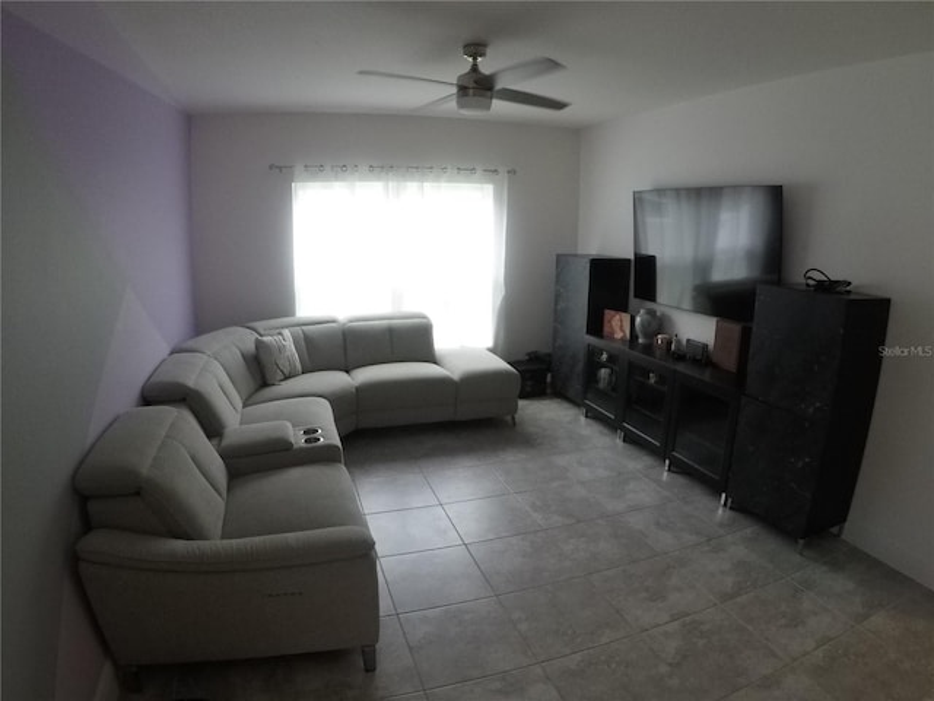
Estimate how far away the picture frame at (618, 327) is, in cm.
427.3
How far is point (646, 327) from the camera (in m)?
4.121
